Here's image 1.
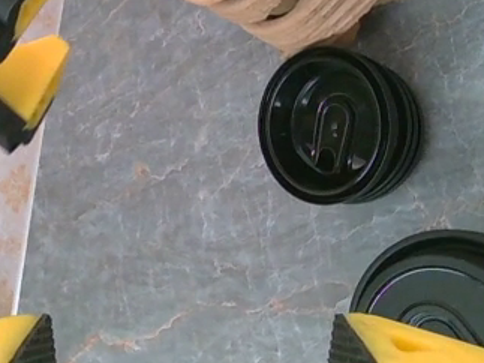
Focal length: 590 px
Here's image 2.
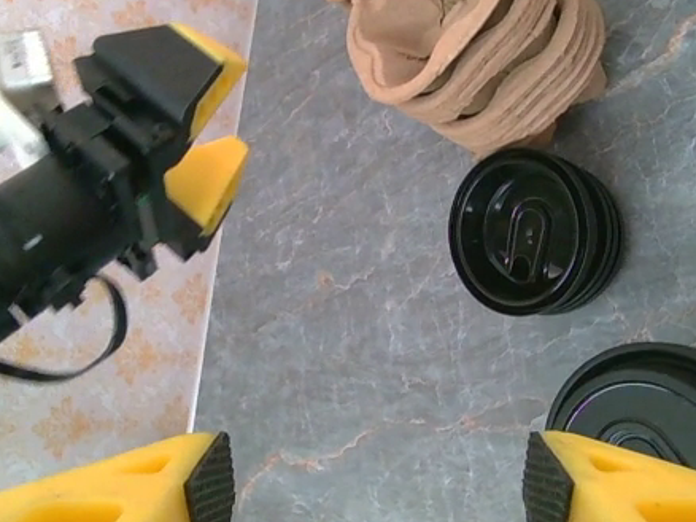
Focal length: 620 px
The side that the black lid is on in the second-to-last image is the right.
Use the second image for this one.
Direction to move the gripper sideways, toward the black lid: right.
